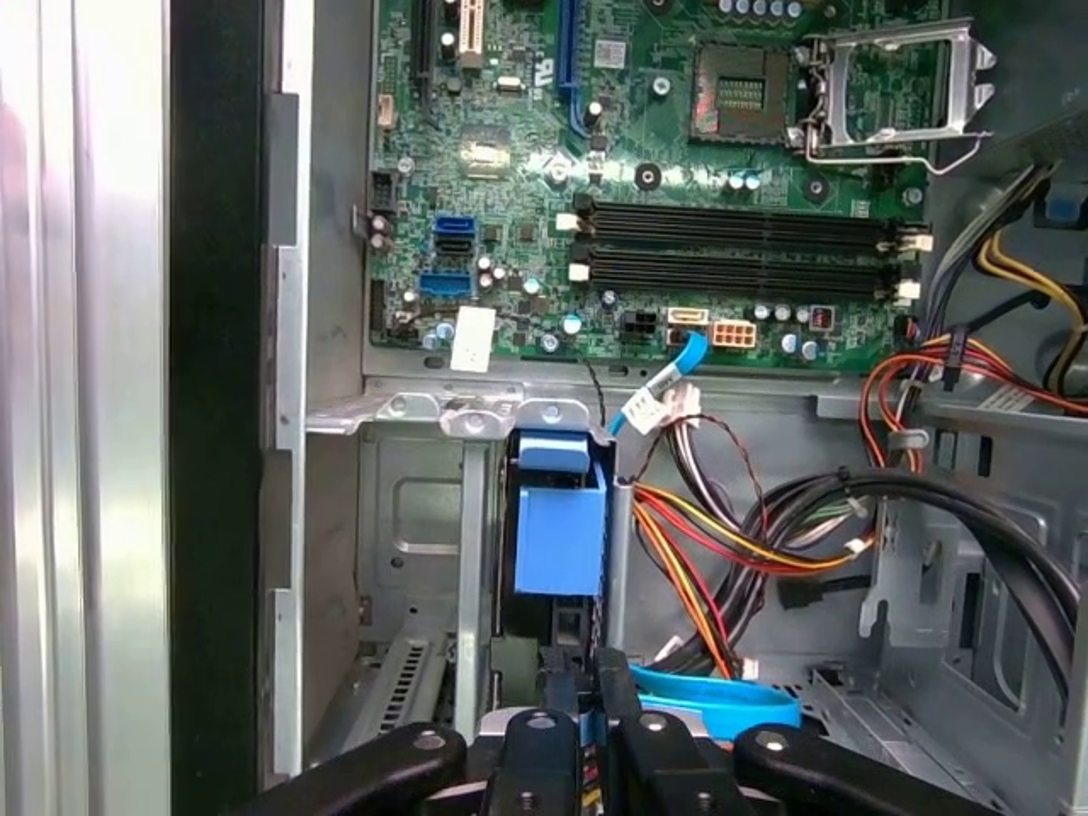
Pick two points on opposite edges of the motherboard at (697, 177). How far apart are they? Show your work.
Actual span ≈ 24.5 cm
Endpoints: (370, 164), (925, 187)
Apparent span = sqrt((925 - 370)^2 + (187 - 164)^2) = 555 px
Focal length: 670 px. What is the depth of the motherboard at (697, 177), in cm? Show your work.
Distance from the camera = focal length * actual span / apparent span = 670 * 24.5 / 555 = 29.6 cm
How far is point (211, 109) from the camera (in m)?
0.14
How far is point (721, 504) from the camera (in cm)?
28.4
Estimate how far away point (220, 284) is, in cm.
13.9
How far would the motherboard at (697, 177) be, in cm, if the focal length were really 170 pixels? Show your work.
Distance from the camera = focal length * actual span / apparent span = 170 * 24.5 / 555 = 7.5 cm
